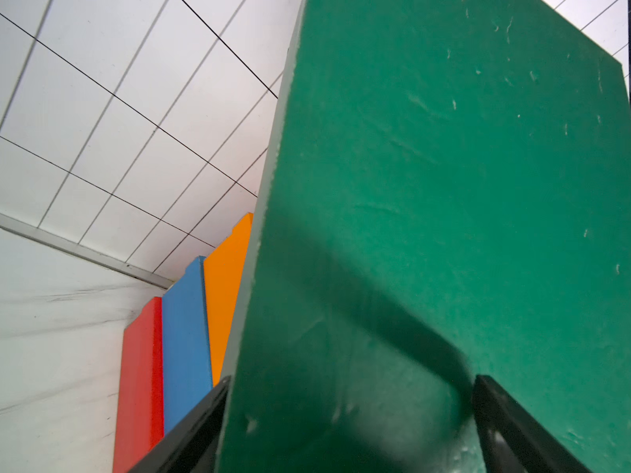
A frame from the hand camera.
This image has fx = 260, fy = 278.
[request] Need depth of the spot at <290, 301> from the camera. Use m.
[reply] 0.081 m
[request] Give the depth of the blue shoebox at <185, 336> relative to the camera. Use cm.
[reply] 41.8 cm
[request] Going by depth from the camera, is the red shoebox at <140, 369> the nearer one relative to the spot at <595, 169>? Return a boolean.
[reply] False
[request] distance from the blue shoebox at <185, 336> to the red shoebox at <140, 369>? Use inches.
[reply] 4.2 in
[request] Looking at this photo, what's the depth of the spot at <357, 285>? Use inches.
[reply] 3.4 in
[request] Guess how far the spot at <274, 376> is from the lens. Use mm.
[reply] 76 mm
